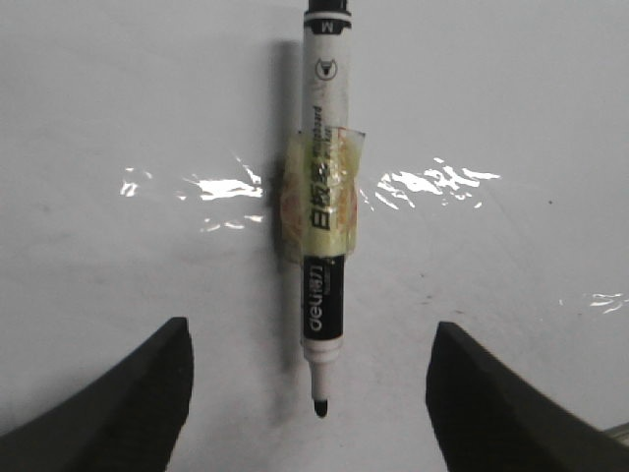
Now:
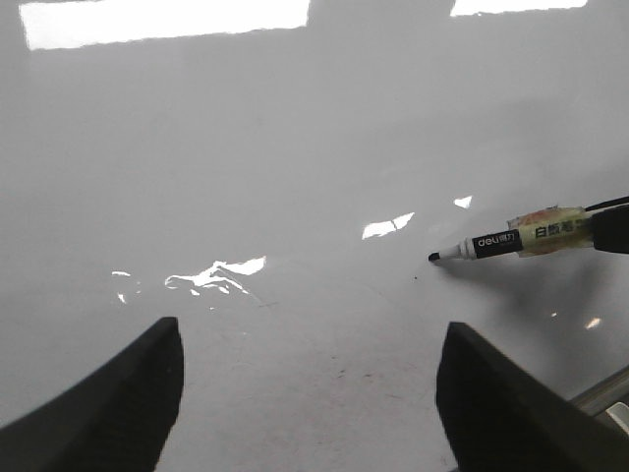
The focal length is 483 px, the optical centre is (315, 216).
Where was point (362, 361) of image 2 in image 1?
[457, 291]
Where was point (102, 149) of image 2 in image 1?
out of view
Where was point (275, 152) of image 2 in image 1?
out of view
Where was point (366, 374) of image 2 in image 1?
[457, 309]
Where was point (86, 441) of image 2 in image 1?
on the gripper
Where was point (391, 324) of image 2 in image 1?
[506, 253]
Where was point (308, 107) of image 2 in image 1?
out of view
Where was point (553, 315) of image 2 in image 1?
out of view
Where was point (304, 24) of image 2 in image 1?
out of view
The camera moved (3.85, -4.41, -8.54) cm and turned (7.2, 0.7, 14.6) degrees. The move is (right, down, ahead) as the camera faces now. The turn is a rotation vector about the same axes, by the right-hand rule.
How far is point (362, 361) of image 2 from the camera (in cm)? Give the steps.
Match in image 1: (457, 291)
Lens distortion: small
Corrected for the turn = (457, 291) rotated by (-7.2, -0.7, -14.6) degrees = (476, 315)
Parallax in x = 476 - 362 = 114 px
Pixels from centre = 476 - 315 = 161 px
Depth = (focal length * move right - pixels from centre * move ahead) / parallax = (483 * 3.85 - 161 * (-8.54)) / 114 = (1859.55 - (-1374.94)) / 114 = 3234.49 / 114 = 28.4 cm
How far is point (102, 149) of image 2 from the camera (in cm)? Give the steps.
Match in image 1: out of view, so can't triangulate
Depth by eye: about 23.8 cm
